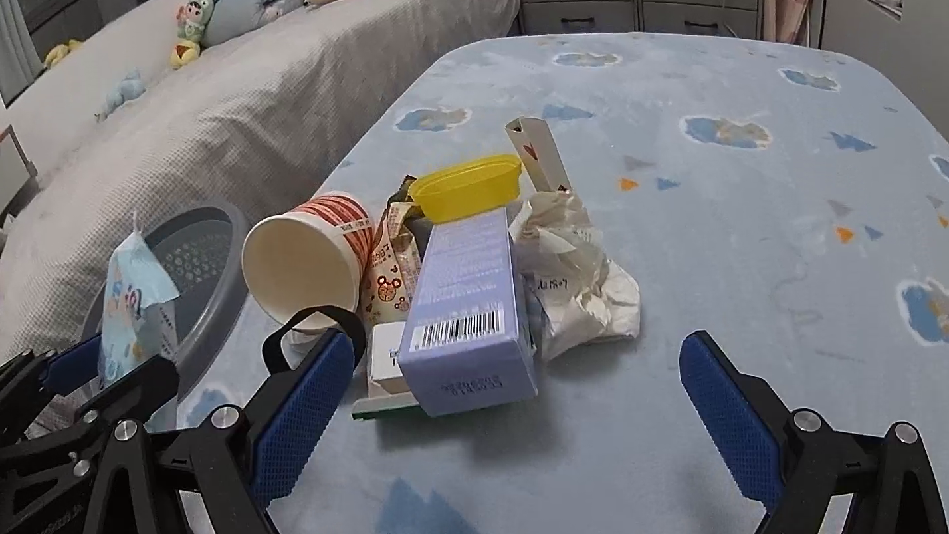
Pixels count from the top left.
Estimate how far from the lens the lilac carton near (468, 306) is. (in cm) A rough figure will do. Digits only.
15
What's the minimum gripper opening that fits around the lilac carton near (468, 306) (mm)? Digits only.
46
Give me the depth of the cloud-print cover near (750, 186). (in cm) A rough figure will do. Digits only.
27
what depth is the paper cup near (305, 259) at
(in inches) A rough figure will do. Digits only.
8
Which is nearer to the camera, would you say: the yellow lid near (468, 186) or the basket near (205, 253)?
yellow lid
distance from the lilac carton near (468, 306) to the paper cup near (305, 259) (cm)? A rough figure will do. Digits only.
11
